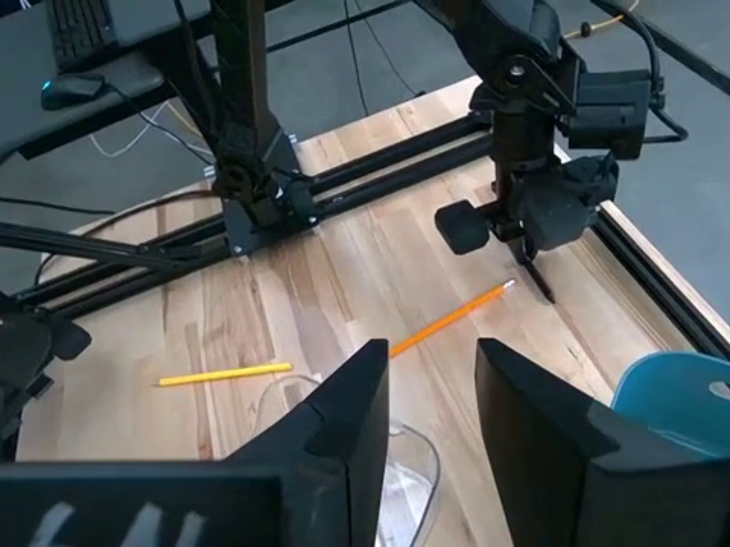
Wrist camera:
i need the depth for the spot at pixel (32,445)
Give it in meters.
Around 0.584 meters.
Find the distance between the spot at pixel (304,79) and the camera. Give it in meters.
Around 2.512 meters.
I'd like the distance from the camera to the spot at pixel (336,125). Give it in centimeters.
Around 220.9 centimeters.
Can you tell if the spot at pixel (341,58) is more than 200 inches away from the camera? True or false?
False.
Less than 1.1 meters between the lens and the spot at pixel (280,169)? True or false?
True.
